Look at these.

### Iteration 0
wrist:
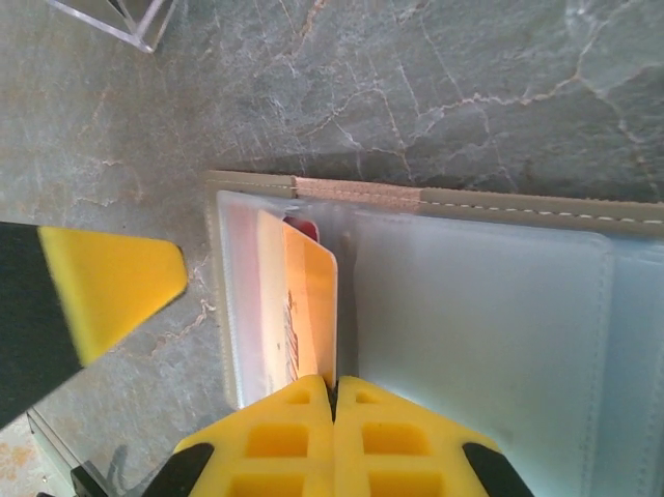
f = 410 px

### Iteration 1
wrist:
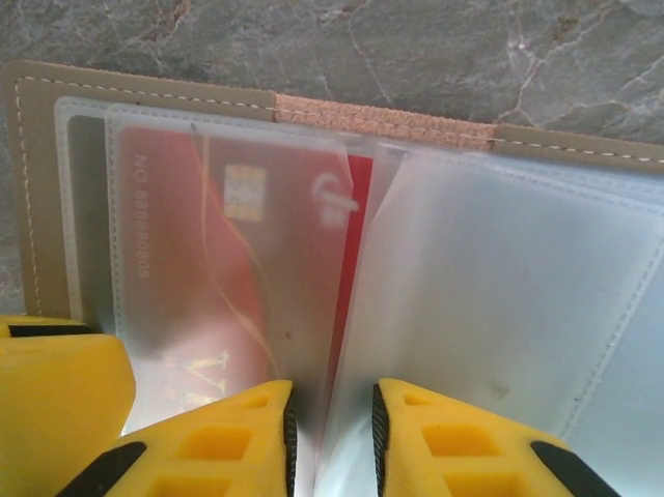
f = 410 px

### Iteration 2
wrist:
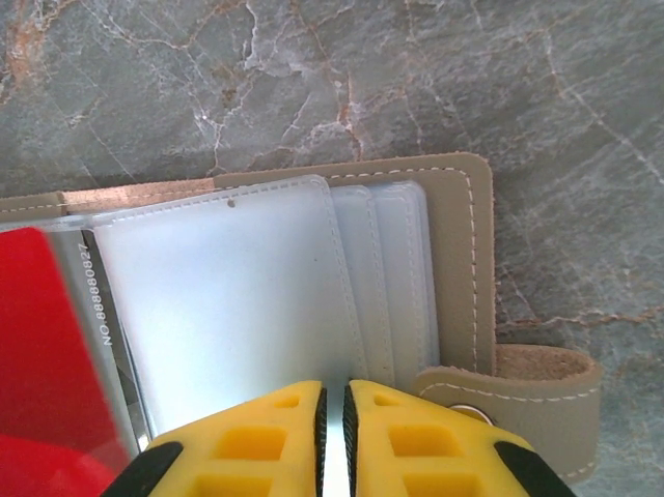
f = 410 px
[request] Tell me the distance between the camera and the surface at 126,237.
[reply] ~9.2 centimeters
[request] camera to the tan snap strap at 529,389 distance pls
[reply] ~6.9 centimeters
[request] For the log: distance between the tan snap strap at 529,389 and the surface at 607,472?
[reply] ~4.0 centimeters
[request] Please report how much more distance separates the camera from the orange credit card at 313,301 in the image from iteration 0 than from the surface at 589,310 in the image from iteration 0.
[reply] ~2.2 centimeters
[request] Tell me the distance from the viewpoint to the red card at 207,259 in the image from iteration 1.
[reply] ~8.7 centimeters
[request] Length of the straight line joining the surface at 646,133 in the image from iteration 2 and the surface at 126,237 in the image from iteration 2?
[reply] ~10.6 centimeters
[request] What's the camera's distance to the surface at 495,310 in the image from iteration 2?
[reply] ~8.4 centimeters
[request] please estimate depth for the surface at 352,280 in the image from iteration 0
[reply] ~11.8 centimeters
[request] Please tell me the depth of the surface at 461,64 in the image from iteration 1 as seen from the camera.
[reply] ~7.7 centimeters
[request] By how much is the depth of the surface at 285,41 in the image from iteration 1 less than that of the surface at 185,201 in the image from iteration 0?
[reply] 9.2 centimeters
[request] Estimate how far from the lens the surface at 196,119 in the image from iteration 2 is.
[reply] ~9.2 centimeters
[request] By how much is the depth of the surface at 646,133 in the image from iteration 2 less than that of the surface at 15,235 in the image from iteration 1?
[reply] 3.4 centimeters
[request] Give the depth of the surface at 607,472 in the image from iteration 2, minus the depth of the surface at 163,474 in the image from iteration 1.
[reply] 3.1 centimeters
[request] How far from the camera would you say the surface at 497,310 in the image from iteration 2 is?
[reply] ~8.5 centimeters
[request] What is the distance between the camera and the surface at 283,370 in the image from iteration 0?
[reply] ~13.5 centimeters
